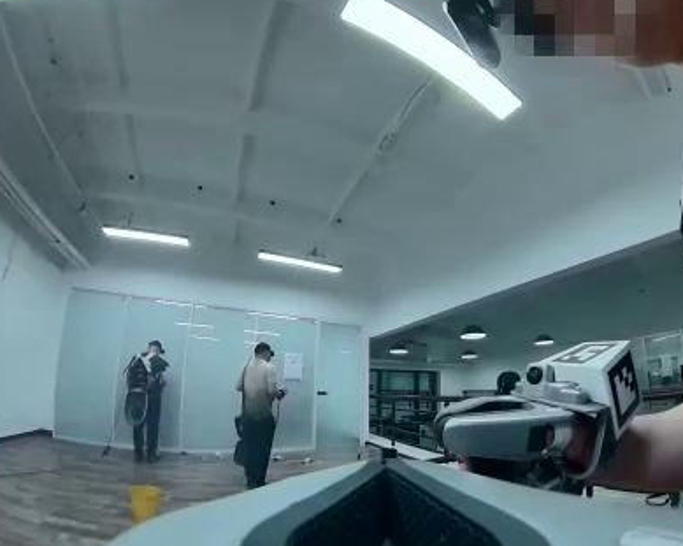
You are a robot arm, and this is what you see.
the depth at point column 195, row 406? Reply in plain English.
Close to 3.83 meters.
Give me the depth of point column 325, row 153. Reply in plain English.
About 3.50 meters from the camera.
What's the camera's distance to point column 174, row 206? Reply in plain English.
It's about 3.97 meters away.
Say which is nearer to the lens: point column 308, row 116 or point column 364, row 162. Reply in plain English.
Point column 308, row 116, I think.
